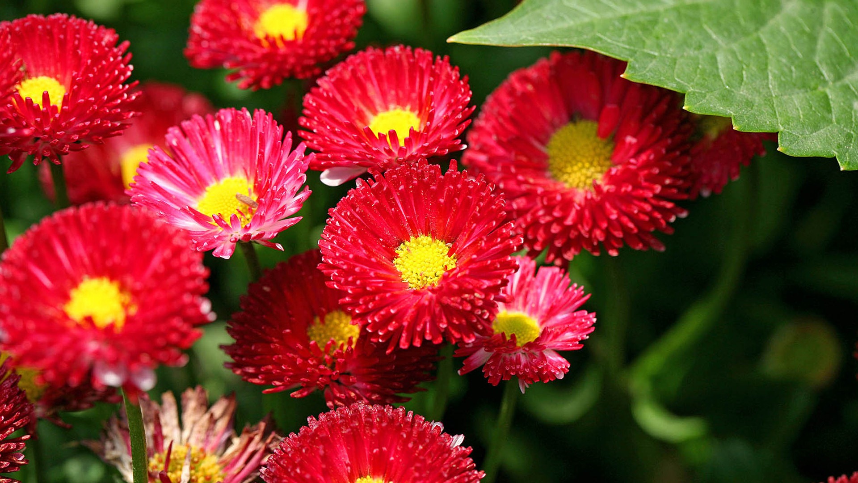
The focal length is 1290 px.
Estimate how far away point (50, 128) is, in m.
0.23
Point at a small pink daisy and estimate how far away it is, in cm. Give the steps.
Position in the image: (225, 180)
Edges: (131, 183), (304, 176)
Span in the image = √((304 - 131)² + (183 - 176)²) = 173 px
Actual span ≈ 3.1 cm
Distance from the camera = focal length × actual span / span in the image = 1290 × 3.1 / 173 = 23.1 cm
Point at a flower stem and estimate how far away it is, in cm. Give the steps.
Position in the image: (442, 384)
Edges: (436, 420), (449, 344)
Span in the image = √((449 - 436)² + (420 - 344)²) = 77 px
Actual span ≈ 1.4 cm
Distance from the camera = focal length × actual span / span in the image = 1290 × 1.4 / 77 = 23.5 cm
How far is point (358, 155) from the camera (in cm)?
22.9
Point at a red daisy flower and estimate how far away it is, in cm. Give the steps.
Position in the image: (584, 154)
Edges: (483, 105), (686, 211)
Span in the image = √((686 - 483)² + (211 - 105)²) = 229 px
Actual span ≈ 4.5 cm
Distance from the camera = focal length × actual span / span in the image = 1290 × 4.5 / 229 = 25.3 cm
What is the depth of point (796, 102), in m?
0.24
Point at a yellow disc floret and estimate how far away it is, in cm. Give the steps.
Position in the image: (579, 154)
Edges: (573, 187), (585, 120)
Span in the image = √((585 - 573)² + (187 - 120)²) = 68 px
Actual span ≈ 1.4 cm
Distance from the camera = focal length × actual span / span in the image = 1290 × 1.4 / 68 = 26.6 cm
